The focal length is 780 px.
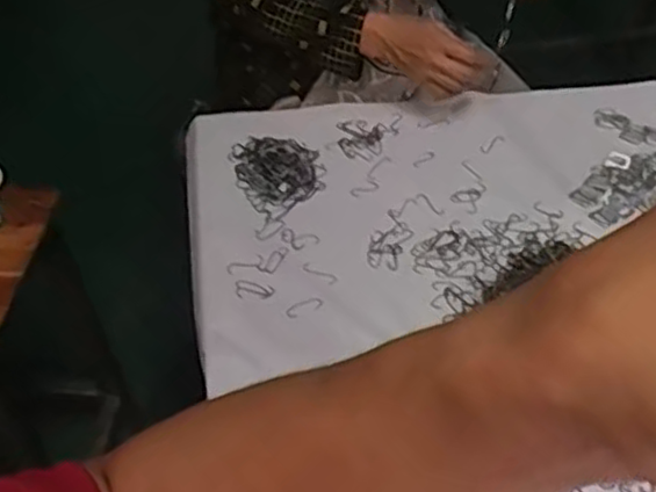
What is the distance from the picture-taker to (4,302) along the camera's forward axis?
0.97 metres

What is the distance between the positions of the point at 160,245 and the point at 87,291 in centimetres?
16.3

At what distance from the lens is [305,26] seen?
991mm

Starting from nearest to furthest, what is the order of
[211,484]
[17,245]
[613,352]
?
[613,352] → [211,484] → [17,245]

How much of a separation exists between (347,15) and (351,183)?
217mm

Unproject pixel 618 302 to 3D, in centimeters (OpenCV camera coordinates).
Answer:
(5.0, 1.0, 13.5)

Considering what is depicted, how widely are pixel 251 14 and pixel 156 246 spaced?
645 millimetres

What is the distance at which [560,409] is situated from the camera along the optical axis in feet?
0.47

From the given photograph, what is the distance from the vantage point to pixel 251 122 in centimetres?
96.2

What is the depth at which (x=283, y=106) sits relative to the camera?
3.306 feet

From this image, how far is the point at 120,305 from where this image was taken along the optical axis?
155.2cm

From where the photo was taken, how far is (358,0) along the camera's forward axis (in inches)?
43.82

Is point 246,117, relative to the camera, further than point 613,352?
Yes

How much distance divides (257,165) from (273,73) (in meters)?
0.32

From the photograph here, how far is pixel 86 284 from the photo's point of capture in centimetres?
148.3

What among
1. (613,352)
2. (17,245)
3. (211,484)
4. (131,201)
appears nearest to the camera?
(613,352)

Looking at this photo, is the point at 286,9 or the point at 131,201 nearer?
the point at 286,9

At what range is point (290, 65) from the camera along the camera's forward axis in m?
1.13

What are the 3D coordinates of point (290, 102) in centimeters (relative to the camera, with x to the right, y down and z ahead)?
(-4.9, -19.1, 101.9)

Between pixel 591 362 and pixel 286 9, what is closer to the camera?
pixel 591 362

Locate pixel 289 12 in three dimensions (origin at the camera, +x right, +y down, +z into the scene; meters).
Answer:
(-0.050, -0.305, 0.994)

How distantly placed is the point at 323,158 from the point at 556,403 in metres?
0.81

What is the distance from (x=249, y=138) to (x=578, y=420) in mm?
824
